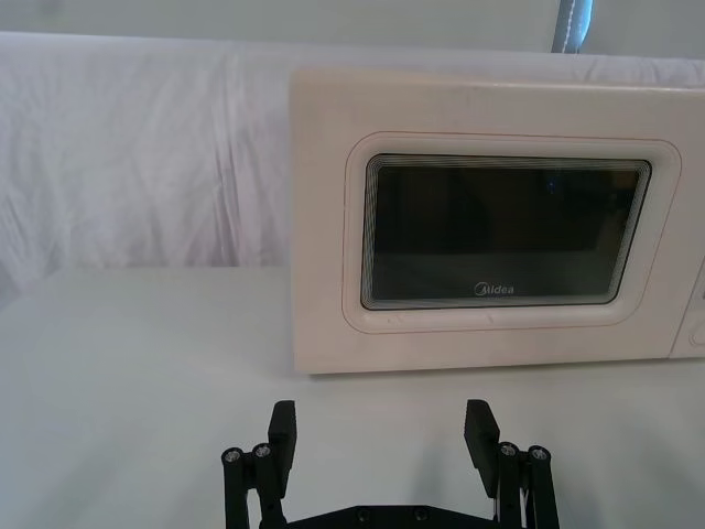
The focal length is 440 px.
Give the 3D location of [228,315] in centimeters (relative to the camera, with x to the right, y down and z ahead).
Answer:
(-14.5, 5.8, 49.7)

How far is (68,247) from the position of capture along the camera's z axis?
25.96 inches

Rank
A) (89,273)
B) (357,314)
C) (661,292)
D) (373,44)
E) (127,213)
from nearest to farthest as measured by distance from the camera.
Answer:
(357,314) < (661,292) < (89,273) < (127,213) < (373,44)

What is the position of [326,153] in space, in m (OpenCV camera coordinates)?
(-0.020, -0.075, 0.294)

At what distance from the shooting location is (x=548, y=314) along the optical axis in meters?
0.380

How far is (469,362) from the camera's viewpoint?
0.387 m

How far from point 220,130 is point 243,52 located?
111 millimetres

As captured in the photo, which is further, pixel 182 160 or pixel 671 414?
pixel 182 160

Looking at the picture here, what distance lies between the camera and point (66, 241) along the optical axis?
25.86 inches

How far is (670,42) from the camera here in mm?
885

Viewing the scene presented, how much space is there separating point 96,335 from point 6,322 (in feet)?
0.351

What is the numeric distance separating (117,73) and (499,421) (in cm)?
63.4

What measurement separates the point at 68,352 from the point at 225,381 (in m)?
0.168

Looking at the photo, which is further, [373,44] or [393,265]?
[373,44]

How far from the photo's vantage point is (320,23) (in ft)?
2.661

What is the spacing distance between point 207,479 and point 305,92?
264mm

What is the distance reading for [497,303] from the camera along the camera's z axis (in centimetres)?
37.6

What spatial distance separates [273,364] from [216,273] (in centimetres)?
24.0

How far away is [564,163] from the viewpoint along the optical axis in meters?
0.328

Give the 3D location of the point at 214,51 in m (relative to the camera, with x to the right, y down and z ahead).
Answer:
(-0.194, -0.294, 0.596)

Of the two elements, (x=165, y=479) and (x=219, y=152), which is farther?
(x=219, y=152)

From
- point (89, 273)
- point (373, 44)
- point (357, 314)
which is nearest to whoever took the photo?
point (357, 314)

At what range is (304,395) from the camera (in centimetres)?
37.3
